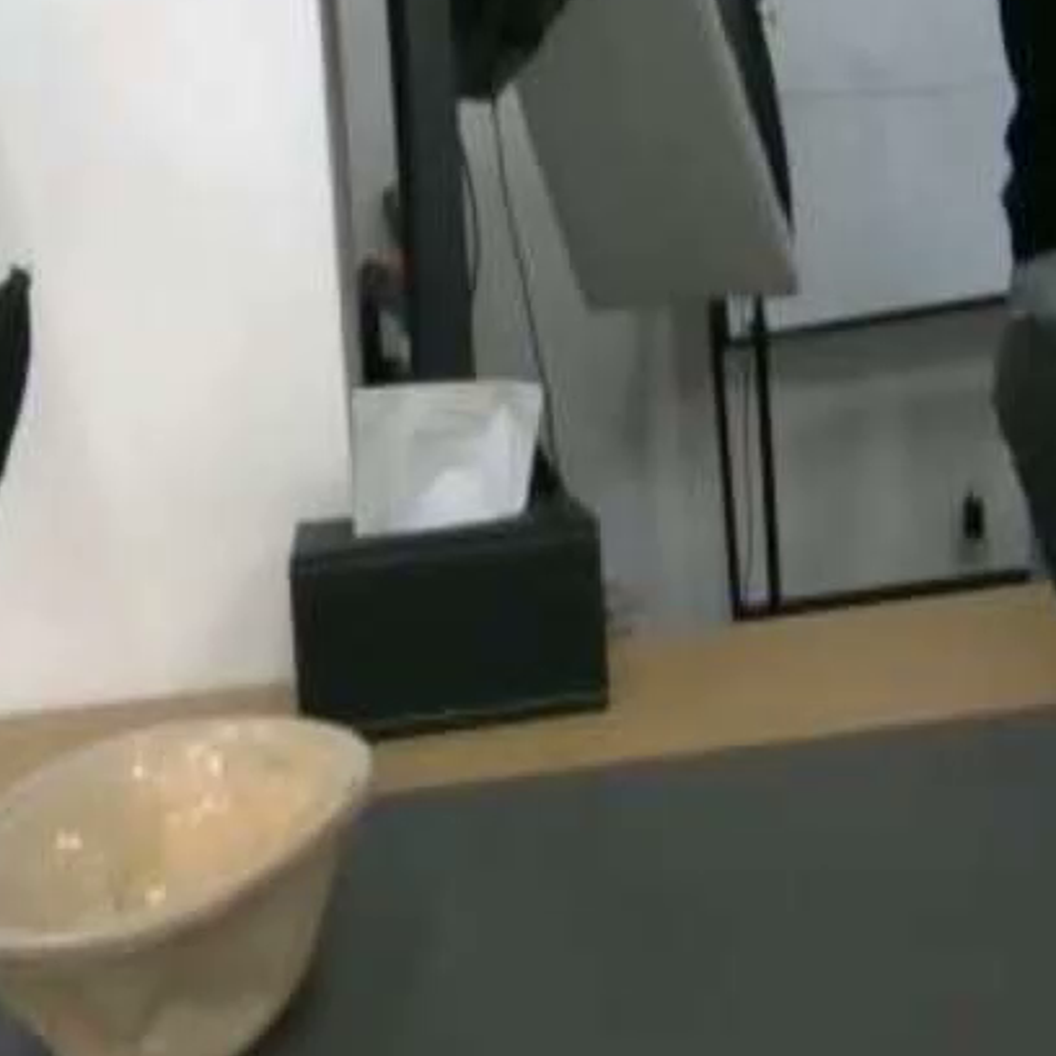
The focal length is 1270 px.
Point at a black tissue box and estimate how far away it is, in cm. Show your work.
Location: (428, 632)
Endpoints: (296, 636), (602, 600)
Size in the image = sqrt((602 - 296)^2 + (636 - 600)^2) = 308 px
Real size: about 19.4 cm
Distance from the camera = focal length * real size / size in the image = 1270 * 19.4 / 308 = 80.0 cm
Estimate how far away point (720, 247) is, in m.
2.05
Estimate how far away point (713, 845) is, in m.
0.60
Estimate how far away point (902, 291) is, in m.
3.00
